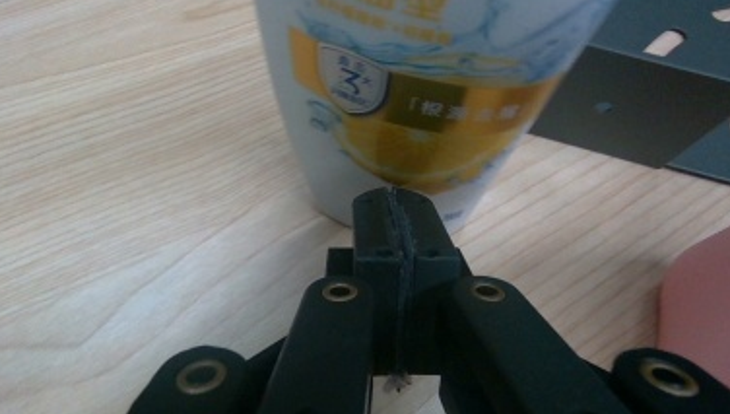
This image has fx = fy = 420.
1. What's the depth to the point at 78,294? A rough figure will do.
~5 inches.
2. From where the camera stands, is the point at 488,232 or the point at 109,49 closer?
The point at 488,232.
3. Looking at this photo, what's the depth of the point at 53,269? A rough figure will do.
~5 inches.
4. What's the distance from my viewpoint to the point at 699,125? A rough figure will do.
~5 inches.
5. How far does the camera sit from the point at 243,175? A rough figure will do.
~5 inches.
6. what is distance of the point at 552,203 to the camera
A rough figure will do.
~6 inches.
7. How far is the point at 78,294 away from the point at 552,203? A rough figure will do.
~6 inches.
